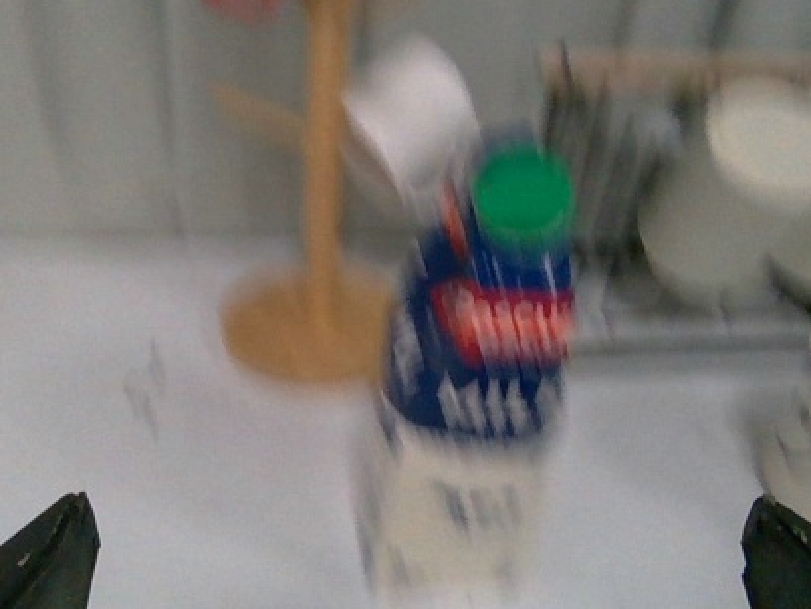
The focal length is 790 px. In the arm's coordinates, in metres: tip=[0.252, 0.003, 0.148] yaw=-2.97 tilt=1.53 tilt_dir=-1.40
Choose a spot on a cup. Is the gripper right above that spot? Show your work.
Cup: at (409, 139)
Spot straight below the gripper: below the picture
Error right in the picture ≈ 0.035 m
Error up in the picture ≈ 0.356 m
Picture right, in the arm's axes = (cos(yaw), sin(yaw)) = (cos(-2.97), sin(-2.97)) = (-0.985, -0.171)
Picture up, in the arm's axes = (-sin(yaw), cos(yaw)) = (0.171, -0.985)
Move = error right × picture right + error up × picture up = 0.035 × (-0.985, -0.171) + 0.356 × (0.171, -0.985) = (0.026, -0.357) m
New position = tip + move = (0.252, 0.003) + (0.026, -0.357) = (0.278, -0.354) m
Distance to move = √(0.026² + (-0.357)²) = 0.358 m
Lined up (within 0.02 m)? 0.358 ≥ 0.02, so no
